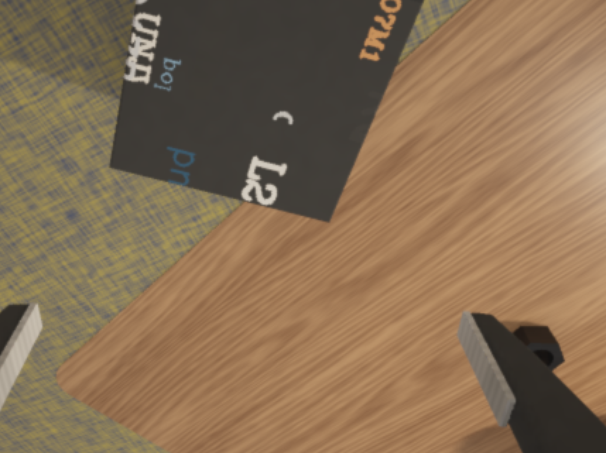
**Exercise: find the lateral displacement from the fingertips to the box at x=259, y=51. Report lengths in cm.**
0.2cm to the right.

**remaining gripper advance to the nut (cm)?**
Around 12.1cm.

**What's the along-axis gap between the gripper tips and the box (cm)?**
Around 6.8cm.

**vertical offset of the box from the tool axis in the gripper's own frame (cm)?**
4.7cm up.

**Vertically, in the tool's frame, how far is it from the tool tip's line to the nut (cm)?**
11.6cm down.

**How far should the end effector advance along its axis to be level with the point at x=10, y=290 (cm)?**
Around 13.4cm.

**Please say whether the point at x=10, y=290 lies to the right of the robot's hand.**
No.

